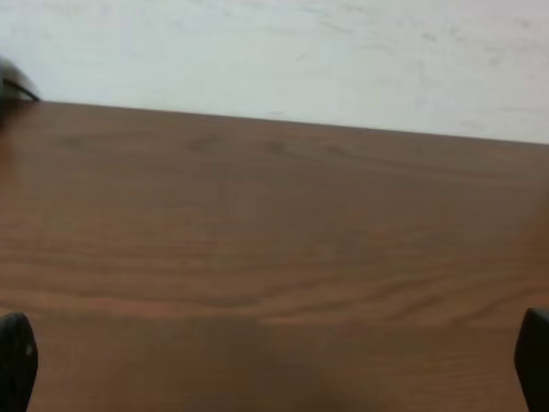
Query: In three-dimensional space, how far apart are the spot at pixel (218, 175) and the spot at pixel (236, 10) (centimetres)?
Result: Approx. 20 cm
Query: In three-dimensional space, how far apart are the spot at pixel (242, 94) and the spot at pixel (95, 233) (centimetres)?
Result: Approx. 29 cm
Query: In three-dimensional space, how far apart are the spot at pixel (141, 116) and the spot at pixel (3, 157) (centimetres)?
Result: Approx. 16 cm
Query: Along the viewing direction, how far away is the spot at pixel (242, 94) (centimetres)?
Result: Approx. 59 cm
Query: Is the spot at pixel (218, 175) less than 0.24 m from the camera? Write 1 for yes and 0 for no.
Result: 0
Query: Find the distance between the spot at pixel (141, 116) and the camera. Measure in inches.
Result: Approx. 22 in
